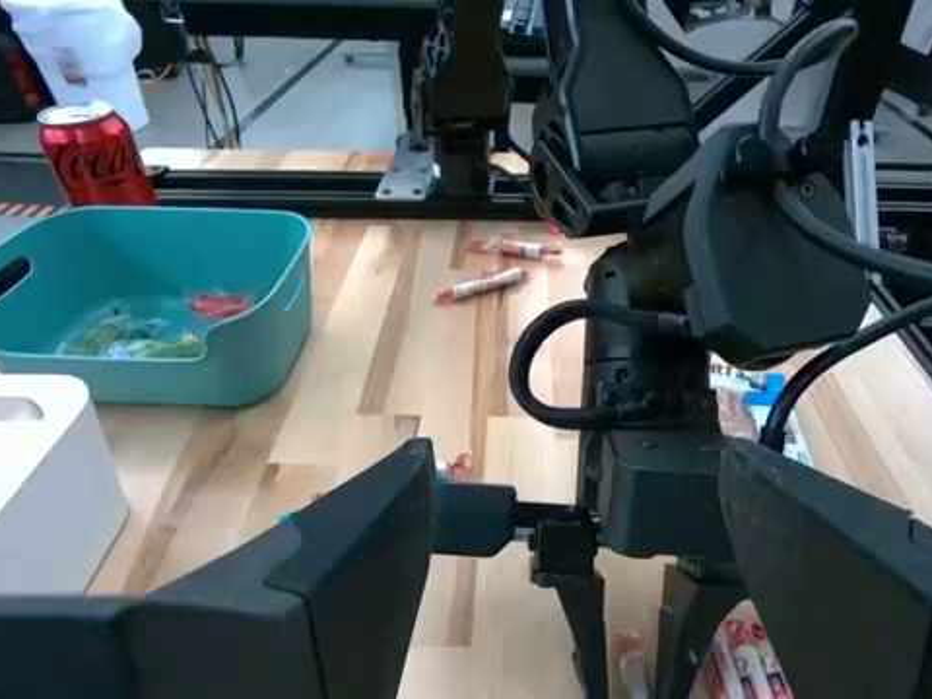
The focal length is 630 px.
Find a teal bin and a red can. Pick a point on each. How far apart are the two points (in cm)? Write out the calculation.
Teal bin: at (101, 259), depth ≈ 48.0 cm
Red can: at (84, 129), depth ≈ 49.5 cm
Gap across the image ≈ 10.9 cm
Depth gap = 49.5 − 48.0 = 1.5 cm
Distance = √(gap across the image² + depth gap²) = √(10.9² + 1.5²) = 11.0 cm
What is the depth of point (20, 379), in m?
0.316
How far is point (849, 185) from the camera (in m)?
0.569
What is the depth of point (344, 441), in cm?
39.3
